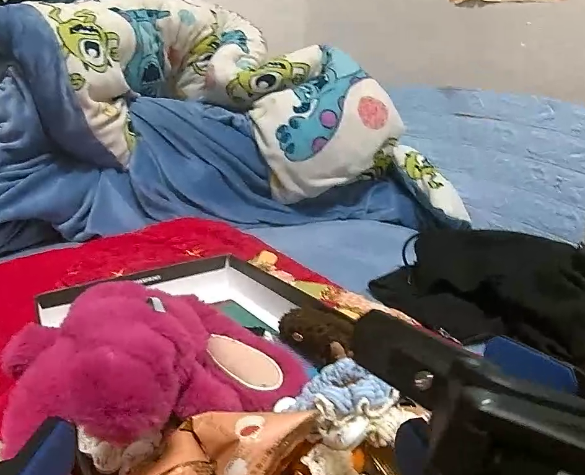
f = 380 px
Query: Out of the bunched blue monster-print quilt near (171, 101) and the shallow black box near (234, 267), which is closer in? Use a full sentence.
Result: Depth-wise, of the bunched blue monster-print quilt near (171, 101) and the shallow black box near (234, 267), the nearer is the shallow black box.
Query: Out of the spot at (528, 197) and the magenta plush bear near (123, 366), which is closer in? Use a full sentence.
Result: Depth-wise, of the spot at (528, 197) and the magenta plush bear near (123, 366), the nearer is the magenta plush bear near (123, 366).
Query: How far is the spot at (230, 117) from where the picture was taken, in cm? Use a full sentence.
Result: From where the picture was taken, the spot at (230, 117) is about 86.7 centimeters away.
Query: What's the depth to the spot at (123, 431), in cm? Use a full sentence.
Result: The z-distance from the camera to the spot at (123, 431) is 11.4 centimeters.
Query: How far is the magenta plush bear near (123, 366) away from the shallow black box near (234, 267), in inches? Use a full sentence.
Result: Measured in 3D, the distance from the magenta plush bear near (123, 366) to the shallow black box near (234, 267) is 10.8 inches.
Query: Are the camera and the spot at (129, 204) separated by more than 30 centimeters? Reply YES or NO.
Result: YES
